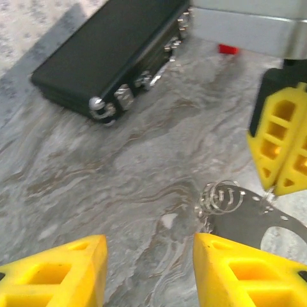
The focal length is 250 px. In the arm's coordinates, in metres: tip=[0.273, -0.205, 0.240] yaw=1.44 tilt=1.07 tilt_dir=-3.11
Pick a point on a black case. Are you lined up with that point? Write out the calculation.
Black case: at (110, 57)
Going straight down, the gripper lands at: (209, 298)
Gap right in the picture ≈ -0.110 m
Gap up in the picture ≈ 0.357 m
Picture right, in the arm's axes = (cos(yaw), sin(yaw)) = (cos(1.44), sin(1.44)) = (0.130, 0.991)
Picture up, in the arm's axes = (-sin(yaw), cos(yaw)) = (-0.991, 0.130)
Move = gap right × picture right + gap up × picture up = -0.110 × (0.130, 0.991) + 0.357 × (-0.991, 0.130) = (-0.368, -0.063) m
Goal = tip + move = (0.273, -0.205) + (-0.368, -0.063) = (-0.095, -0.268) m
Length of the move = √((-0.368)² + (-0.063)²) = 0.373 m
Lined up (within 0.02 m)? 0.373 ≥ 0.02, so no
